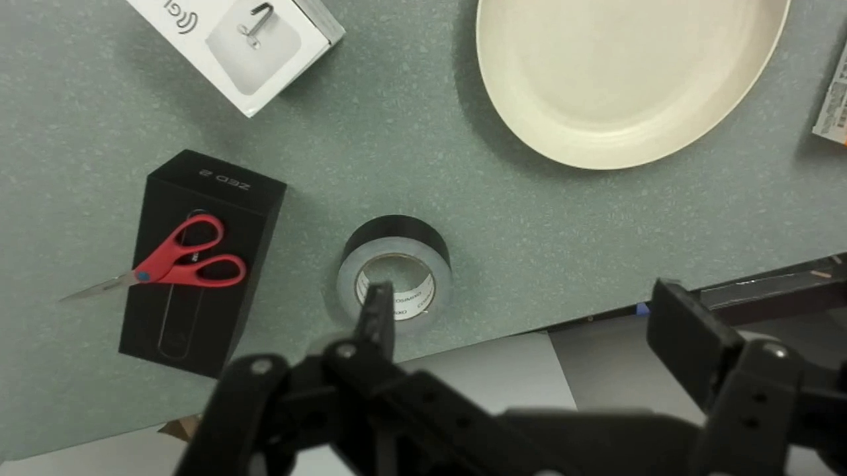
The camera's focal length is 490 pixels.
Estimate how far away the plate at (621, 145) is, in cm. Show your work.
Physical size ≈ 23.6 cm
Edge pixels: (484, 84), (754, 84)
Apparent size = 754 - 484 = 270 px
Depth = focal length * physical size / apparent size = 490 * 23.6 / 270 = 42.8 cm
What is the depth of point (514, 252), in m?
0.528
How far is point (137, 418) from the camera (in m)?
0.633
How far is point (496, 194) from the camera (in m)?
0.496
